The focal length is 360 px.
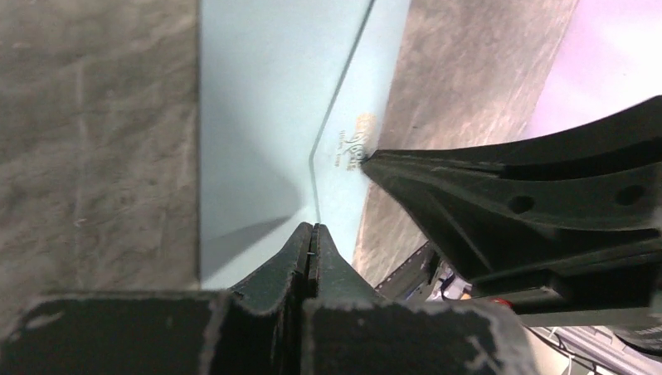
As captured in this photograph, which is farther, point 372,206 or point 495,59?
point 495,59

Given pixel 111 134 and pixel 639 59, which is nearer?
pixel 111 134

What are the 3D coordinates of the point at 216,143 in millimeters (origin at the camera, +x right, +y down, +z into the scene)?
(-38, -14, 117)

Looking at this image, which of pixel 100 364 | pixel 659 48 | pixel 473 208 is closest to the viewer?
pixel 100 364

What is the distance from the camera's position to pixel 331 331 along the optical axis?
3.2cm

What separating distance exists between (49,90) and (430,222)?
0.529 ft

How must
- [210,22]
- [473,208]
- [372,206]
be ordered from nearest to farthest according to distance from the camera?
[210,22], [473,208], [372,206]

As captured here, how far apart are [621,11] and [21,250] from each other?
75.3 cm

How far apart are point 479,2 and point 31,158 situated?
0.864ft

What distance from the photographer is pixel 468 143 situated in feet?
1.180

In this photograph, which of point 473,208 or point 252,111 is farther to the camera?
point 473,208

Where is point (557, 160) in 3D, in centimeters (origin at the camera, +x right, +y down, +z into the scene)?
(8.6, -1.0, 13.5)

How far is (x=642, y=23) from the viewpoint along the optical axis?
1.762ft

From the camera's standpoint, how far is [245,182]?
0.135 m

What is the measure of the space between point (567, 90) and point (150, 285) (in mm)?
712

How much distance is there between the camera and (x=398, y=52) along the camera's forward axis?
0.185 meters

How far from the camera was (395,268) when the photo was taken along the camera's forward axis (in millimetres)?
332

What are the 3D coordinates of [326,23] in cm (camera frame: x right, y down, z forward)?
(-0.2, -6.2, 13.4)

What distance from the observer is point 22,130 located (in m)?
0.076

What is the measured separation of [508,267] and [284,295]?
12.0cm

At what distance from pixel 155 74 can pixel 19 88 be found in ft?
0.095

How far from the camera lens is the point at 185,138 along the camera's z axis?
0.108 meters

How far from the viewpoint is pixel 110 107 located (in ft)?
0.288
